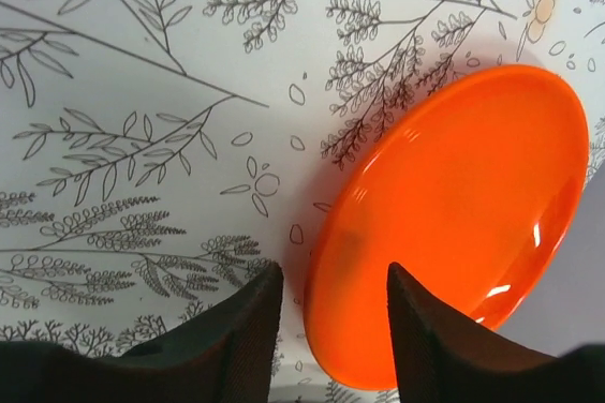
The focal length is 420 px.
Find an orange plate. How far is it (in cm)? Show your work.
Pixel: (467, 193)
Edges: (329, 375), (561, 79)
Size in the image = √((561 - 329)² + (375 - 79)²) = 376 px
Physical size ≈ 14.4 cm
Distance = focal length × physical size / size in the image = 420 × 14.4 / 376 = 16.1 cm
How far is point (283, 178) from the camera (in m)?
0.135
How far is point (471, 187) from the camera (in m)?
0.177
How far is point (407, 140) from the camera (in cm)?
13.8
